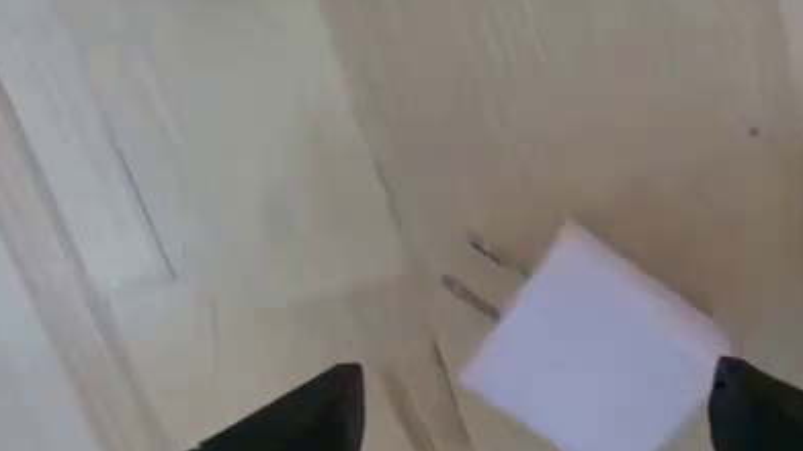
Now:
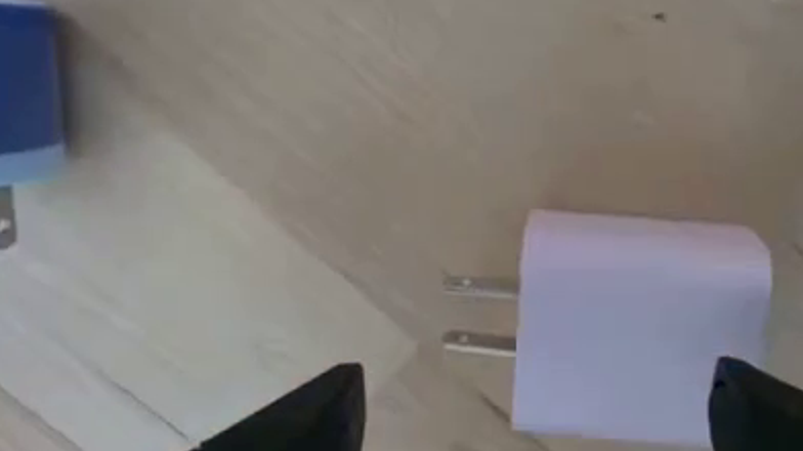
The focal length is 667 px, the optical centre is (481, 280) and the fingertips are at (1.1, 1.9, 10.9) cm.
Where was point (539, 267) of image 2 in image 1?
[554, 275]
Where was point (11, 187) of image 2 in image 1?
out of view
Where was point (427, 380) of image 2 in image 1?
[397, 302]
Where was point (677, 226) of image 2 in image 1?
[671, 297]
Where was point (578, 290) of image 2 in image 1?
[584, 303]
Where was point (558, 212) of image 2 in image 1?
[586, 232]
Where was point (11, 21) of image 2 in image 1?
out of view
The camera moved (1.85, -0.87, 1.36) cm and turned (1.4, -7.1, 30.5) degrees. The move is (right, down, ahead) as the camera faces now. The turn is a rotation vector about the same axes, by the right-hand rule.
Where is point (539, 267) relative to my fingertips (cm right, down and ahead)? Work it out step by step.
Match in image 1: (554, 275)
Lens distortion: small
Corrected for the turn = (554, 275) rotated by (-1.4, 7.1, -30.5) degrees = (627, 232)
Parallax in x = 627 − 539 = 88 px
Pixels from centre = 627 − 481 = 146 px
Depth = (focal length × move right − pixels from centre × move ahead) ÷ parallax = (667 × 1.85 − 146 × 1.36) ÷ 88 = (1233.95 − 198.56) ÷ 88 = 1035.39 ÷ 88 = 11.8 cm
Right of the camera = (x − centre x) × depth ÷ focal length = (539 − 481) × 11.8 ÷ 667 = 1.0 cm
Down from the camera = (y − centre y) × depth ÷ focal length = (267 − 280) × 11.8 ÷ 667 = -0.2 cm
Offset = (right, down, depth) − fingertips = (1.0, -0.2, 11.8) − (1.1, 1.9, 10.9) = (-0.1, -2.1, 0.9) cm
Is that point where the fingertips would close? maybe
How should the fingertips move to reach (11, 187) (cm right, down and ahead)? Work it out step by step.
Match in image 1: out of view, so can't triangulate
Depth ≈ 14.4 cm
Right of the camera ≈ -10.3 cm
Down from the camera ≈ -2.0 cm
Offset = (right, down, depth) − fingertips = (-10.3, -2.0, 14.4) − (1.1, 1.9, 10.9) = (-11.4, -3.9, 3.5) cm
Is that point where the fingertips would close? no
